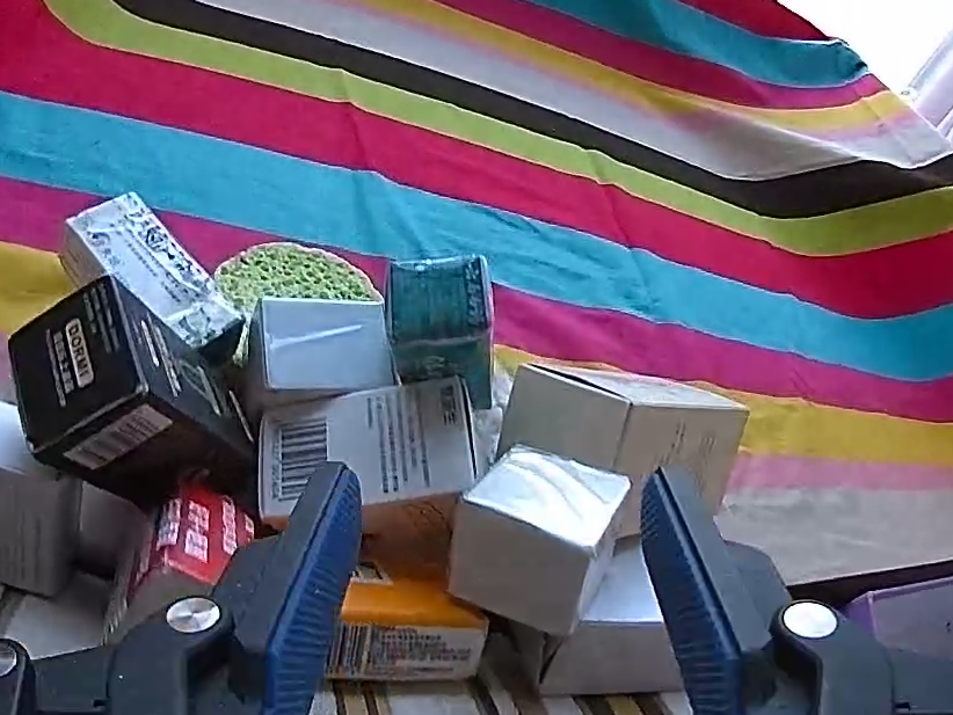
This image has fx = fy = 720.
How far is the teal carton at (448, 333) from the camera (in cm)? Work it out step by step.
Actual size ≈ 3.0 cm
Endpoints: (386, 333), (492, 333)
Apparent size = 492 − 386 = 106 px
Distance from the camera = focal length × actual size / apparent size = 720 × 3.0 / 106 = 20.4 cm
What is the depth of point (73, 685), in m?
0.07
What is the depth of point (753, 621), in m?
0.08
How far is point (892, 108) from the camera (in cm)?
67.4
